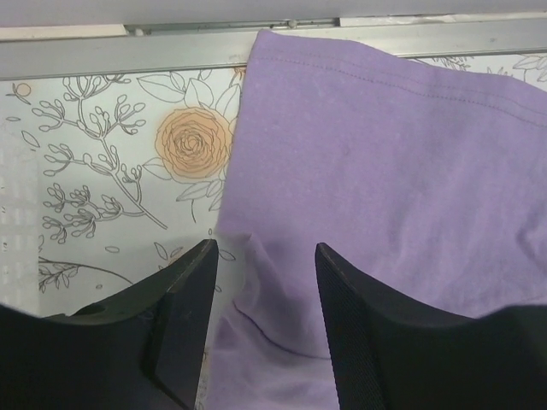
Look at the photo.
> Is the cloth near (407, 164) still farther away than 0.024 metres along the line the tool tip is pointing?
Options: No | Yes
Yes
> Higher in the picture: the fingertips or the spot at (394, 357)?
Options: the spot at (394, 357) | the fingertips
the fingertips
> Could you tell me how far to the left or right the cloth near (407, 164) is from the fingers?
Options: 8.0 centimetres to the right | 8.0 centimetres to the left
8.0 centimetres to the right
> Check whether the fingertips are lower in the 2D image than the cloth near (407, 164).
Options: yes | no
yes
